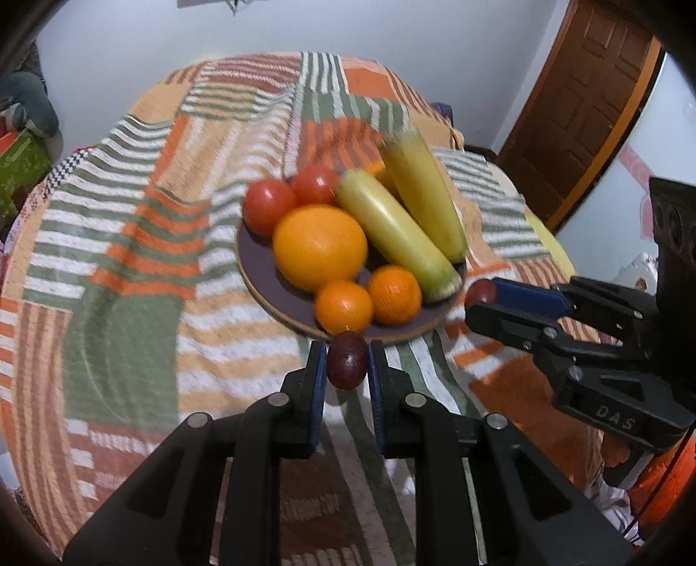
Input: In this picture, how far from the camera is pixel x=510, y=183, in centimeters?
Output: 41.1 centimeters or so.
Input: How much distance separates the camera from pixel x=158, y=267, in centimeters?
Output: Somewhere near 17.6 centimeters.
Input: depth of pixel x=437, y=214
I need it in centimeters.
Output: It's about 18.3 centimeters away.
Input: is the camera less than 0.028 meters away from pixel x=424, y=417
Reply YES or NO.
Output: NO
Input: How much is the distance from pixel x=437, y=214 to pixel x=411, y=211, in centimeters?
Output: approx 1.9 centimeters
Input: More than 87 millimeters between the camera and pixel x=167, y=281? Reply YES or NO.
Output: YES
